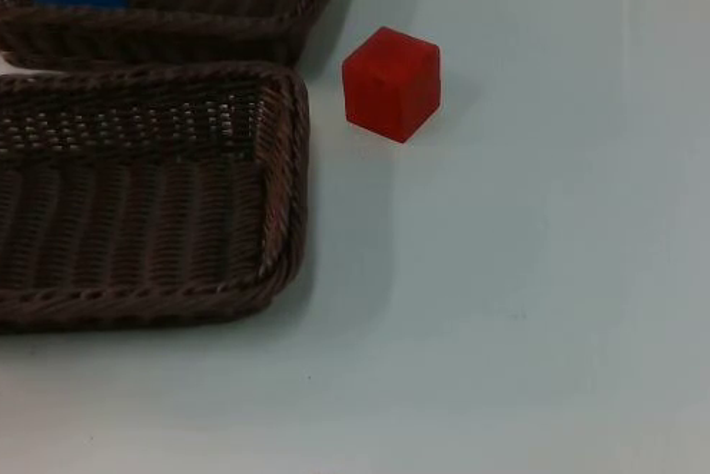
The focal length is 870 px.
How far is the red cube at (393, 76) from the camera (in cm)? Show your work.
True size ≈ 6.6 cm
Opposite edges: (374, 131), (408, 37)
Size in pixels = √((408 − 374)² + (131 − 37)²) = 100 px
Distance = focal length × true size ÷ size in pixels = 870 × 6.6 ÷ 100 = 57.4 cm
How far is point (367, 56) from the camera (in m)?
0.577
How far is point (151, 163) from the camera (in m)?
0.570
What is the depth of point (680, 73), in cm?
62.8
